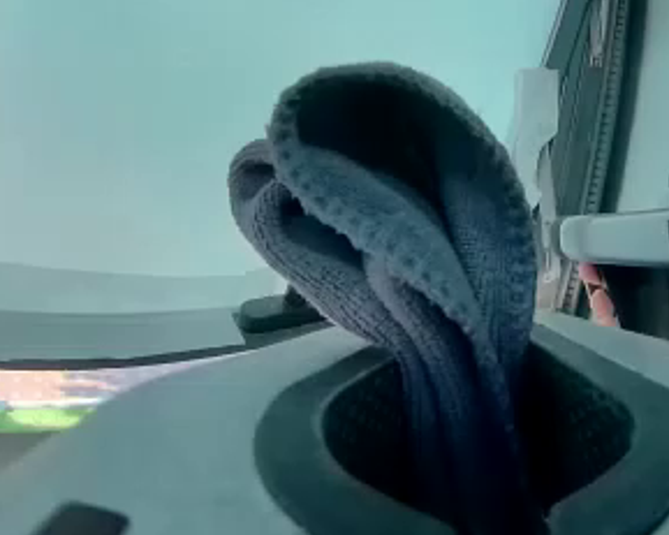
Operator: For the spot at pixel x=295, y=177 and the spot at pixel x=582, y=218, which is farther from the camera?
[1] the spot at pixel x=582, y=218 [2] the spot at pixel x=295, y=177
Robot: 1
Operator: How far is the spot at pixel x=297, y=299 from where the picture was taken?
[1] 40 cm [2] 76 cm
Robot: 1
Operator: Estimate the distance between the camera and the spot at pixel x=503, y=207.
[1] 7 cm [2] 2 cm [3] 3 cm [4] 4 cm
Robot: 1
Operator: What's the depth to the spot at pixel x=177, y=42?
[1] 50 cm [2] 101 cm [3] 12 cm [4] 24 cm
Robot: 4
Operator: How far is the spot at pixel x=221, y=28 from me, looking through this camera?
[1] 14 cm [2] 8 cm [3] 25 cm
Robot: 3
